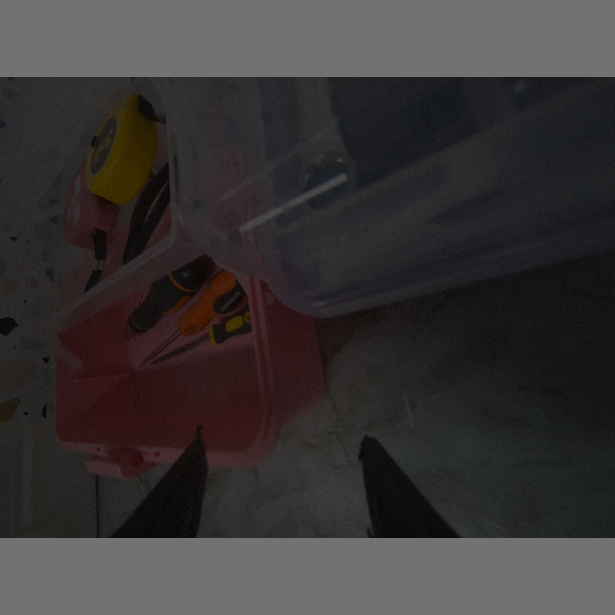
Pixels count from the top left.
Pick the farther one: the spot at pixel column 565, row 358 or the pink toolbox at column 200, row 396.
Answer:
The pink toolbox at column 200, row 396.
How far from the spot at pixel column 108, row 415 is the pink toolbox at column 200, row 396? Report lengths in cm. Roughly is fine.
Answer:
12 cm.
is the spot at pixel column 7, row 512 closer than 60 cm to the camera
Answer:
Yes.
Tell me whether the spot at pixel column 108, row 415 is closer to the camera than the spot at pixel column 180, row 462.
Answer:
No.
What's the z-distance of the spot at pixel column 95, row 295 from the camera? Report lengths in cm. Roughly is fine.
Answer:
15 cm.
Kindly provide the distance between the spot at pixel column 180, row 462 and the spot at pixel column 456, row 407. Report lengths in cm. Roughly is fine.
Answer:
13 cm.
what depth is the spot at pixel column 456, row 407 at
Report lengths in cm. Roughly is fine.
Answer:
14 cm.
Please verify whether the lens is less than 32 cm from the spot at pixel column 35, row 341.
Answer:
No.
